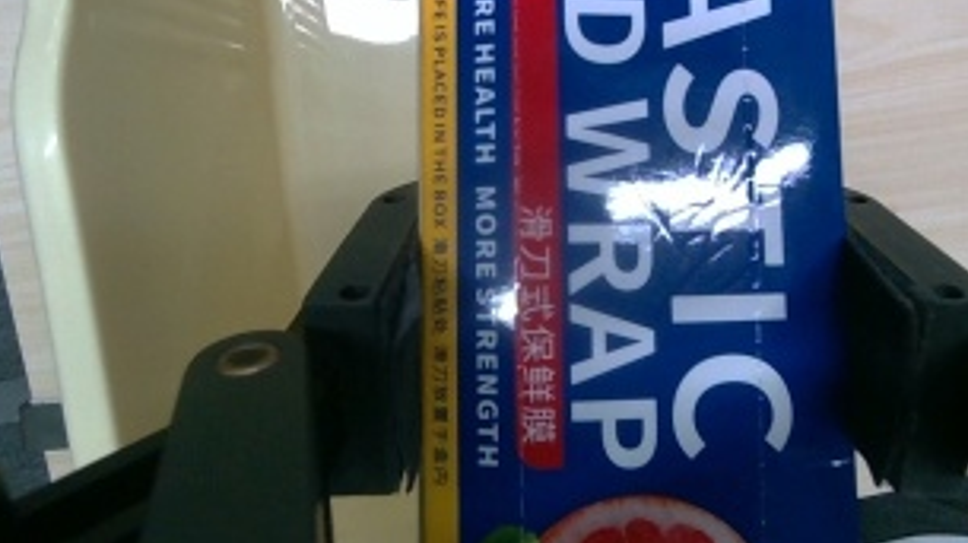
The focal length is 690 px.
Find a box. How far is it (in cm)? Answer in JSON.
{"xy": [636, 442], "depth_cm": 8.2}
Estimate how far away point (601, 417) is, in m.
0.082
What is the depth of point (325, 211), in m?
0.300
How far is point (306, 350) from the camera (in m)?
0.068
